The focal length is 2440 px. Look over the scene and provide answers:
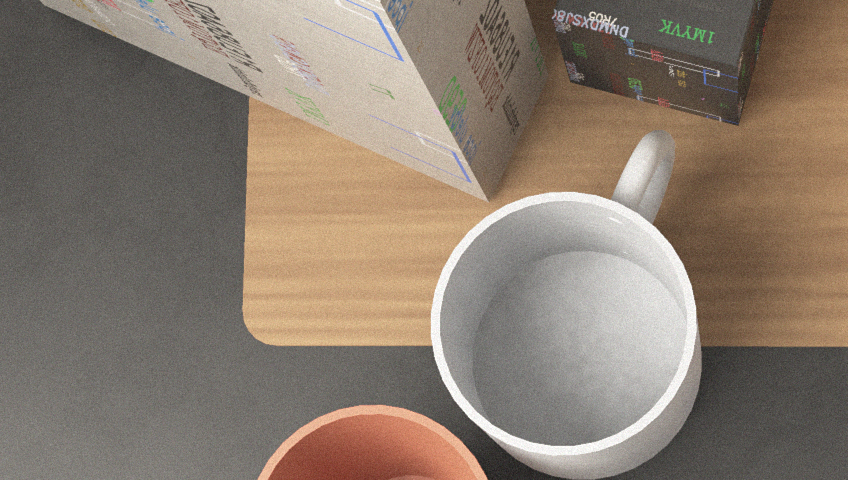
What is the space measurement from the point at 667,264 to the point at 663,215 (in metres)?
0.087

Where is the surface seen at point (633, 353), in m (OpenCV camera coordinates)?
(0.077, 0.042, 0.901)

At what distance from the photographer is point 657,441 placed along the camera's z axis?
0.862m

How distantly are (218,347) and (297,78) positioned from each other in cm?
13.4

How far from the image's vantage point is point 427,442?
2.739 feet

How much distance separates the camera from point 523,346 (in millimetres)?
906

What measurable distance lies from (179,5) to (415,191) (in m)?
0.156

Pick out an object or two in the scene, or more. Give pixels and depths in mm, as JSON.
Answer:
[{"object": "mug", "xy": [573, 325], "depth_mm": 905}]

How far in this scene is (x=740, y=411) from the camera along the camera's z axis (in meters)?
0.897

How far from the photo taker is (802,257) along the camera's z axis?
903 mm

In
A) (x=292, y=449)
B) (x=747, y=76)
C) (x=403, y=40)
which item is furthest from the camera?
(x=747, y=76)

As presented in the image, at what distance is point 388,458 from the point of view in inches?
34.45

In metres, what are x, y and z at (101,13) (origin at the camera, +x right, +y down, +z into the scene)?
(-0.120, -0.084, 0.906)

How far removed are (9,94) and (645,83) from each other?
0.252 metres

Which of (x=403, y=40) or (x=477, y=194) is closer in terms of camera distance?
(x=403, y=40)

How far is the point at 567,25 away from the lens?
837 mm

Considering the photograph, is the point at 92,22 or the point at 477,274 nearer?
the point at 477,274

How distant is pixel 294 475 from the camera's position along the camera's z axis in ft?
2.728
